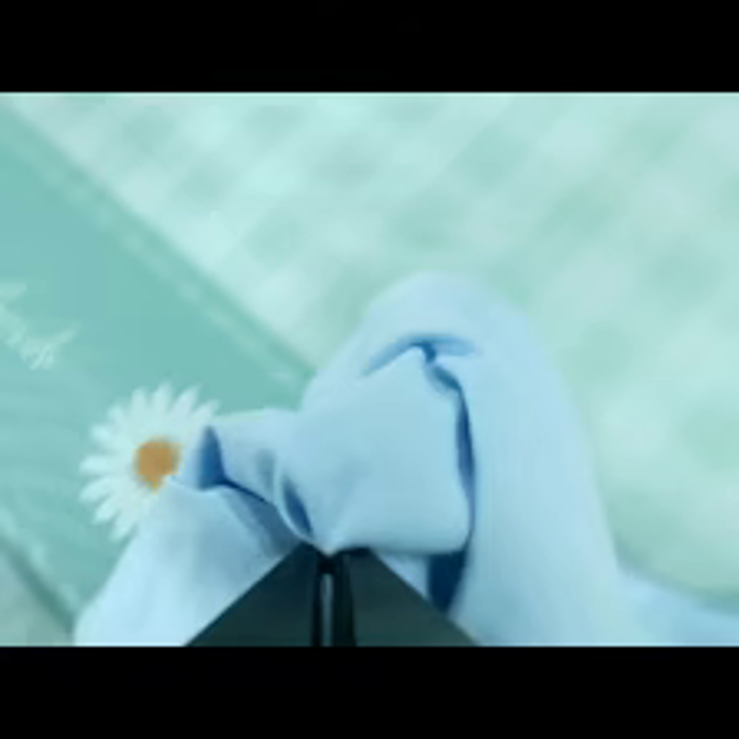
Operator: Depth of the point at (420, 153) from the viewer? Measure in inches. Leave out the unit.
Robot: 22.4
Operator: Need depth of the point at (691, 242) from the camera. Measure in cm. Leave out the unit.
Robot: 49.9
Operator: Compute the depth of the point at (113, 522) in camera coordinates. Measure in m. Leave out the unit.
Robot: 0.544
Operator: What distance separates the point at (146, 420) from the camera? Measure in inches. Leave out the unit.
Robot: 22.1
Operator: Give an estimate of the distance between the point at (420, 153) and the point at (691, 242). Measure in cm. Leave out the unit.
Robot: 20.0
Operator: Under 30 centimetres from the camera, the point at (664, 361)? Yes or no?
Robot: No
